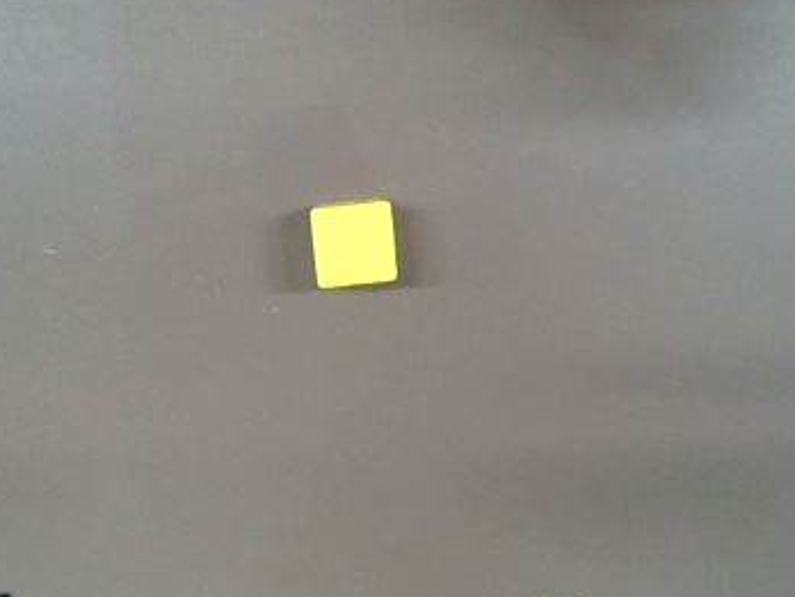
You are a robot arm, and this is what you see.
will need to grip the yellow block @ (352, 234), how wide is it about 0.05 m
